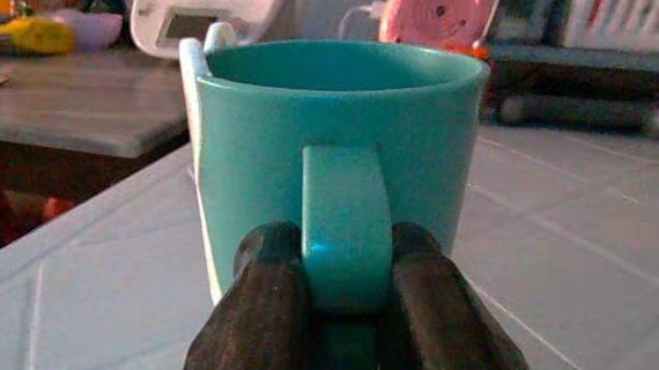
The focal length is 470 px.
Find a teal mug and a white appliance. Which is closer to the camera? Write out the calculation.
Teal mug: at (341, 140), depth ~ 9.8 cm
White appliance: at (171, 13), depth ~ 83.2 cm
Depths: 9.8 < 83.2
Answer: teal mug
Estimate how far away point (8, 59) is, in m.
0.863
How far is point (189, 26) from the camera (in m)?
0.812
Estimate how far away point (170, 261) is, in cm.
25.9
